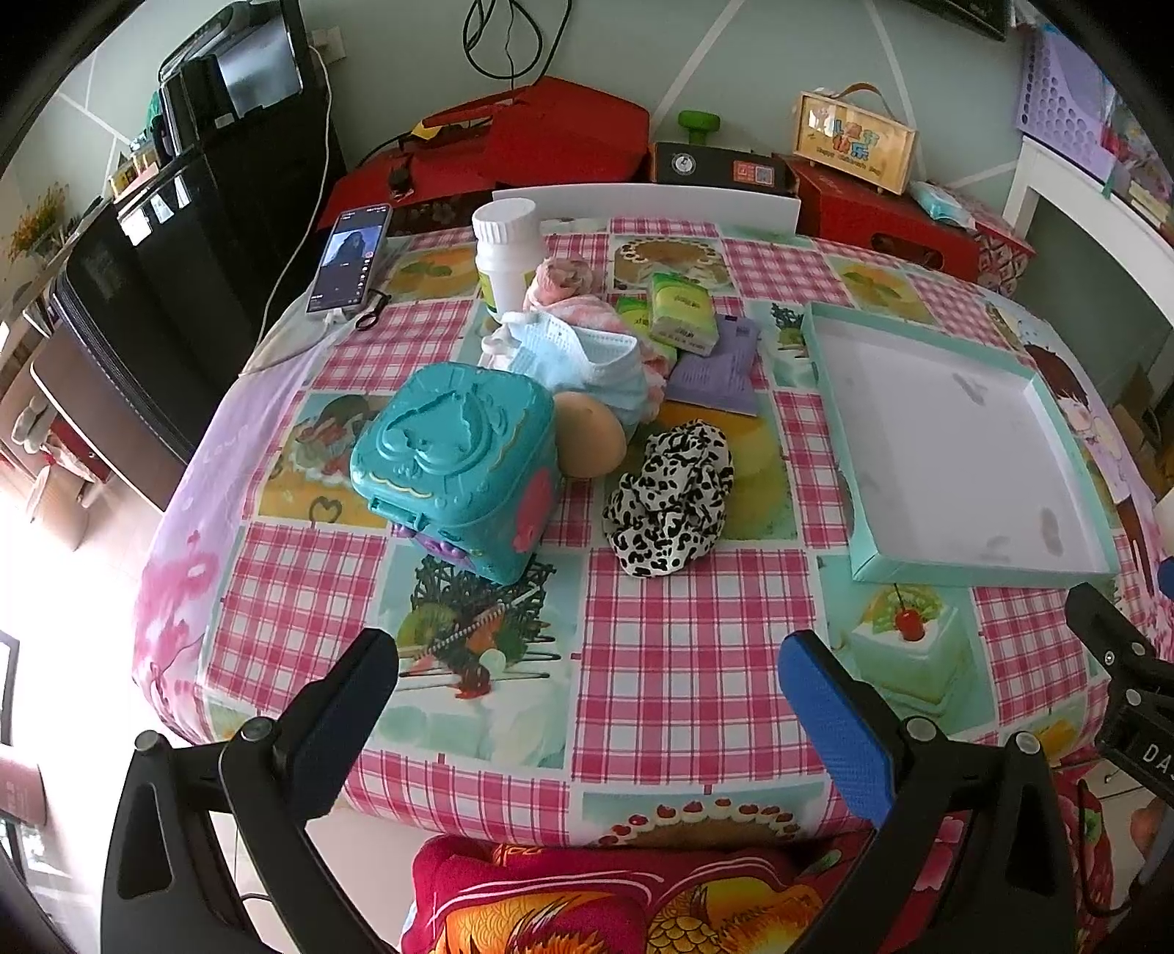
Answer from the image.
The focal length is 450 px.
Under the convention that brightness falls off with distance from the lens in a depth image, which object shows up more brightly, the leopard-print scrunchie or the phone?
the leopard-print scrunchie
If a depth cutoff kept only the closer of the phone and the tan sponge, would the phone be cut out?
yes
Which of the phone or the leopard-print scrunchie sits with a smaller gap to the image's lower border?
the leopard-print scrunchie
Would you be wrong to say the phone is in neither the centre nor the left of the picture?
yes
Rejecting the object shown higher in the frame, which of the phone or the leopard-print scrunchie would be chosen?
the leopard-print scrunchie
If a printed copy of the photo were rotated by 180 degrees twice, where would the phone be, left or right?
left
